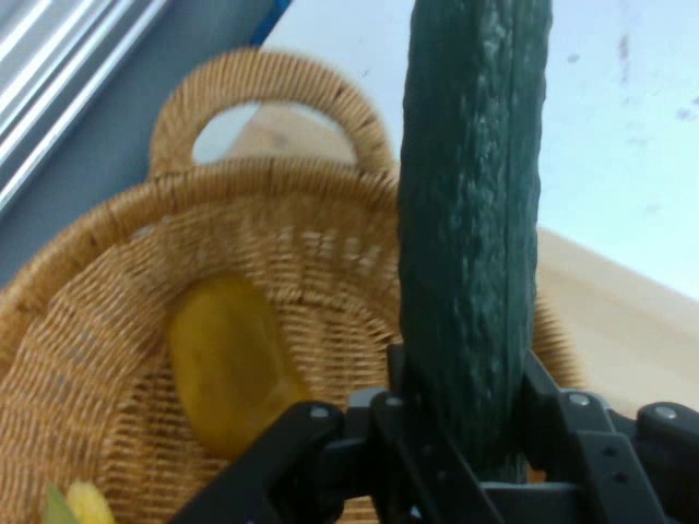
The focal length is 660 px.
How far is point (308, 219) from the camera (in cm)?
32.4
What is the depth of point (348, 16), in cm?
42.6
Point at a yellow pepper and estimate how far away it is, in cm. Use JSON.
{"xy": [224, 360], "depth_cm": 28.5}
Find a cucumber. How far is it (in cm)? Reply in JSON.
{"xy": [472, 228], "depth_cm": 13.9}
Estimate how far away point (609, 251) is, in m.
0.37
